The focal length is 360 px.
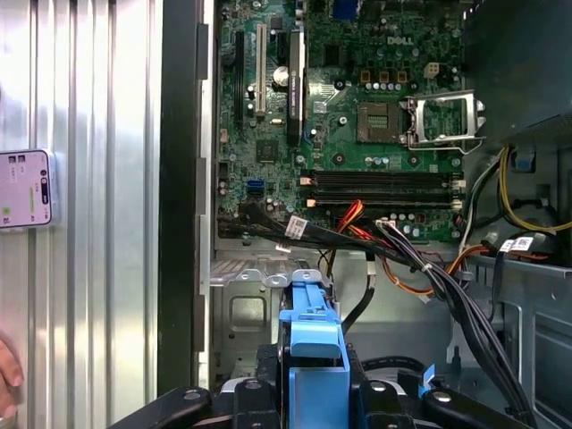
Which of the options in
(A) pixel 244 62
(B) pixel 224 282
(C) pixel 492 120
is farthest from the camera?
(A) pixel 244 62

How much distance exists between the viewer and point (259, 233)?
29.6cm

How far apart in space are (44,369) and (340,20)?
1.522ft

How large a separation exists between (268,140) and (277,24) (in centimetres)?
11.5

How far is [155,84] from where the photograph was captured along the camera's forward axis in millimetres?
362

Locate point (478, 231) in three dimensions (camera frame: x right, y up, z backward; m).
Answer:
(0.200, -0.013, -0.363)

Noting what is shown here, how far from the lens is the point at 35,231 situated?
0.359m

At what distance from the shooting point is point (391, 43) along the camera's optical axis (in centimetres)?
35.3

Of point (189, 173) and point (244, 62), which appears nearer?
point (189, 173)

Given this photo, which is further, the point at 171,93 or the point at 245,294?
the point at 245,294

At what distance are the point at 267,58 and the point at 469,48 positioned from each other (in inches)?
7.97

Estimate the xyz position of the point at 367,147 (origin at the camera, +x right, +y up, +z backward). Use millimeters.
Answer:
(83, 70, -352)

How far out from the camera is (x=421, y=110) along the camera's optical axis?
1.143ft

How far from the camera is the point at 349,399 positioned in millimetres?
117

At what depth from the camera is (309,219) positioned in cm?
34.7

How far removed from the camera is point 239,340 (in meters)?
0.359

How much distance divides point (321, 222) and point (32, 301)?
30.4cm

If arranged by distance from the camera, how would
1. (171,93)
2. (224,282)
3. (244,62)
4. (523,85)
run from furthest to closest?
(244,62)
(523,85)
(224,282)
(171,93)

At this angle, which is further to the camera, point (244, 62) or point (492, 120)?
point (244, 62)

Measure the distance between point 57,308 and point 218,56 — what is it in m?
0.302

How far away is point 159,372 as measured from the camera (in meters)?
0.189

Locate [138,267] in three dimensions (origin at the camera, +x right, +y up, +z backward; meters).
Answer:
(-0.149, -0.050, -0.360)

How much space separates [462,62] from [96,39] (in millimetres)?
374
